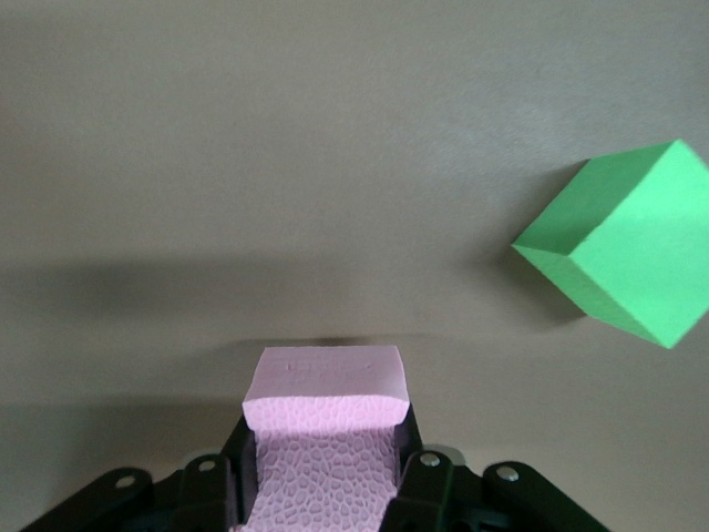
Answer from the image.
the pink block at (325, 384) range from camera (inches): 5.5
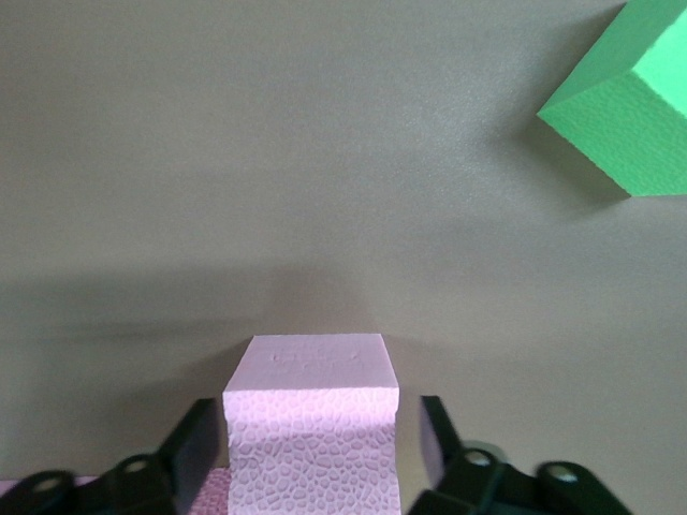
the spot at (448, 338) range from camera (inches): 7.7
